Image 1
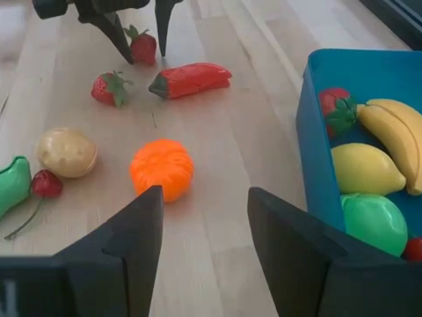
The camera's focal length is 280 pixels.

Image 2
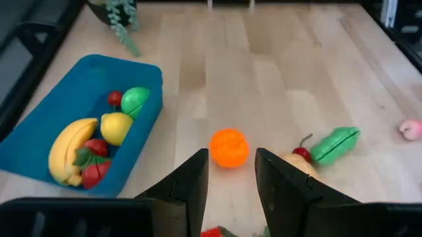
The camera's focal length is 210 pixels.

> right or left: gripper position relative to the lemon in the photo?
right
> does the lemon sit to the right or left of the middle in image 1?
right
